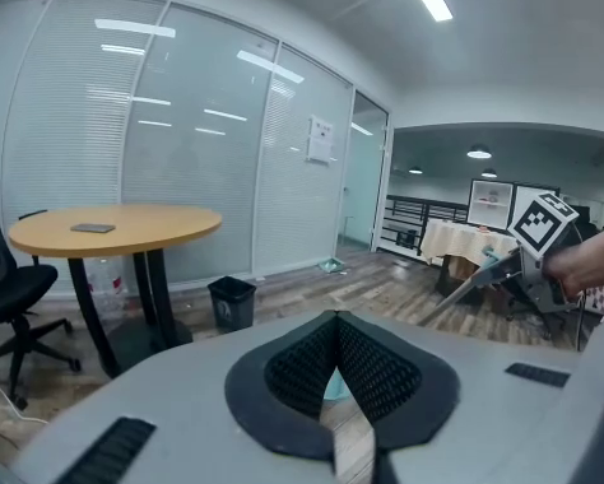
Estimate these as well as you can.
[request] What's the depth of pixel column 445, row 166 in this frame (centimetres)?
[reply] approximately 350.7 cm
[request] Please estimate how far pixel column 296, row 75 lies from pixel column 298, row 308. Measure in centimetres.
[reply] approximately 215.7 cm
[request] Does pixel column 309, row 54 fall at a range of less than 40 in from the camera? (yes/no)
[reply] no
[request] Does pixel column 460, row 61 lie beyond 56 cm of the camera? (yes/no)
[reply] yes
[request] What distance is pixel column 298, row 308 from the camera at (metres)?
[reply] approximately 1.495 m
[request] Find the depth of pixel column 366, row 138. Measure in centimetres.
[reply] approximately 243.7 cm
